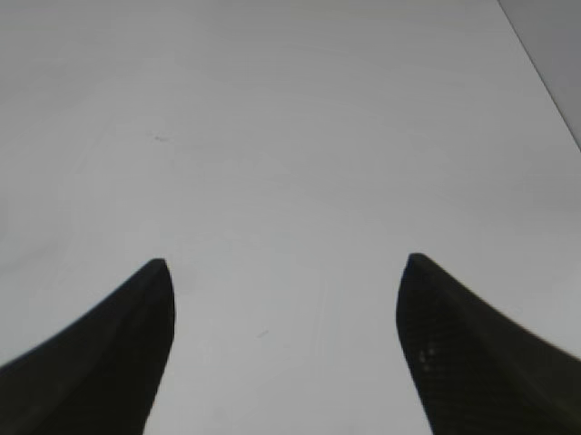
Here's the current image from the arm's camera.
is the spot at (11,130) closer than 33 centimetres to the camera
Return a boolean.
False

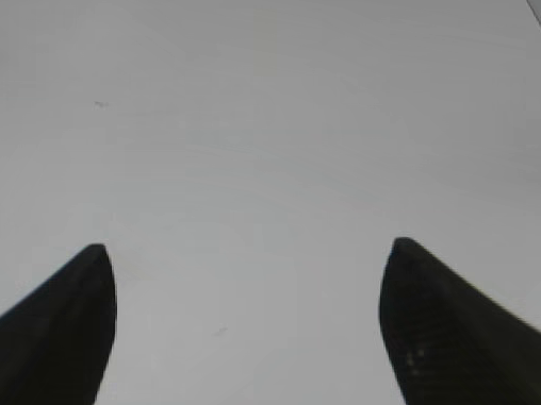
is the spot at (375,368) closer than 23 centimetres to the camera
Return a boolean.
False

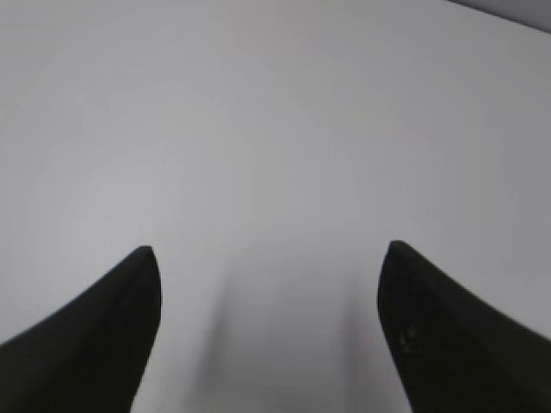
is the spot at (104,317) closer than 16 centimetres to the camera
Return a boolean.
True

